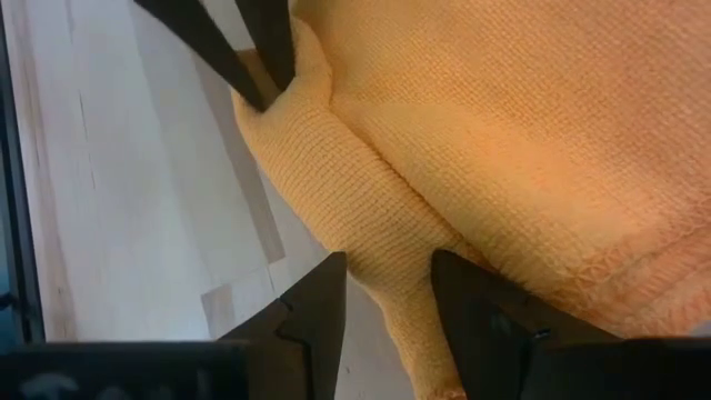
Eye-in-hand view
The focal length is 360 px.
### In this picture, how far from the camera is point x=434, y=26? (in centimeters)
11.2 cm

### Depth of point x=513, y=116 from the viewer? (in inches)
4.0 in

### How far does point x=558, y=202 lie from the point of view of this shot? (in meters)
0.091 m

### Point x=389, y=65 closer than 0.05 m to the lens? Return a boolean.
false

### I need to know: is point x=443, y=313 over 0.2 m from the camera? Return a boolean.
false

